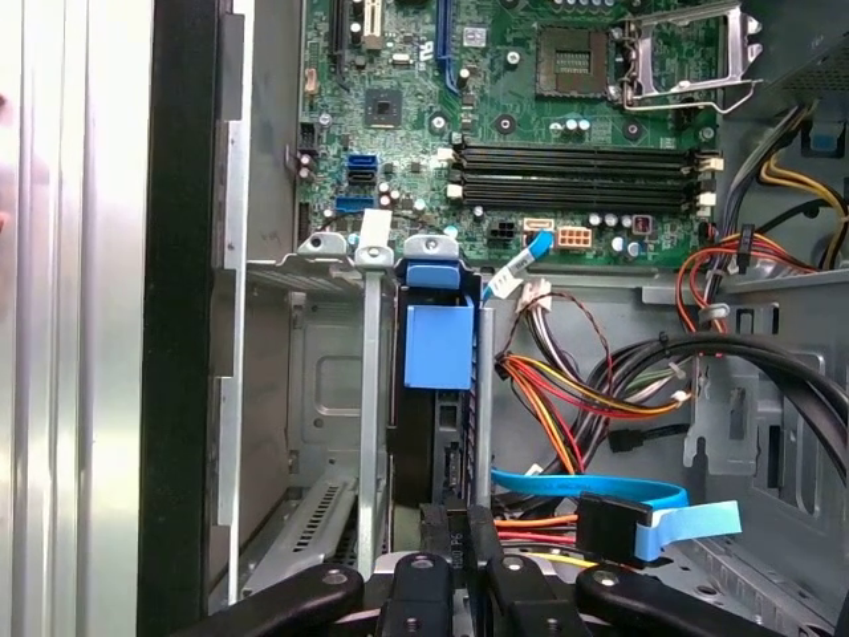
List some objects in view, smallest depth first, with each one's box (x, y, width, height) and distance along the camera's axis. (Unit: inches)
black cable connector: [576, 494, 77, 74]; 4.7 in
blue ribbon cable: [492, 470, 196, 40]; 6.8 in
black cable connector: [736, 224, 20, 51]; 10.7 in
black memory slot: [459, 161, 232, 22]; 11.8 in
metal CPU socket bracket: [610, 0, 153, 114]; 11.8 in
black memory slot: [463, 191, 227, 24]; 11.8 in
black memory slot: [458, 174, 240, 24]; 11.9 in
black memory slot: [455, 143, 239, 23]; 11.9 in
green motherboard: [298, 0, 425, 268]; 12.1 in
black cable connector: [608, 423, 82, 31]; 12.6 in

